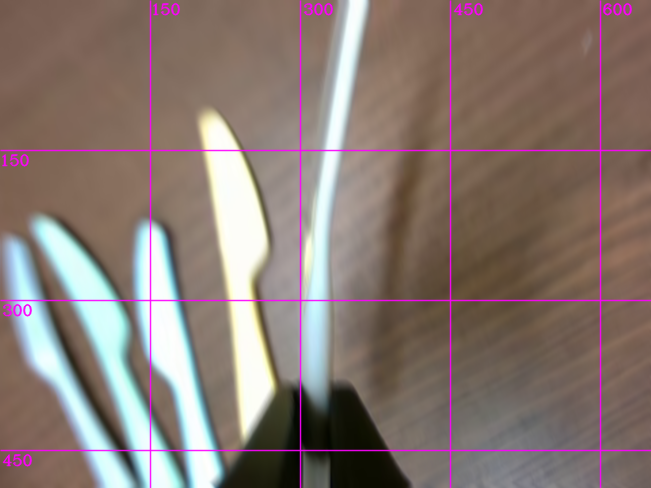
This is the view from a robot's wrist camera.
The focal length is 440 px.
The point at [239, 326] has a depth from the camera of 21.7cm.
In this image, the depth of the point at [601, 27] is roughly 19.3cm.
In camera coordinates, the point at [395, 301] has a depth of 20.9cm.
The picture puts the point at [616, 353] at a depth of 19.8cm.
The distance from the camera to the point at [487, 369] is 20.5cm.
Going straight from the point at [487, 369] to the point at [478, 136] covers 10.7cm.
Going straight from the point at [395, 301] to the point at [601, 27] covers 15.0cm.
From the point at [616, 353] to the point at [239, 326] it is 17.3cm.
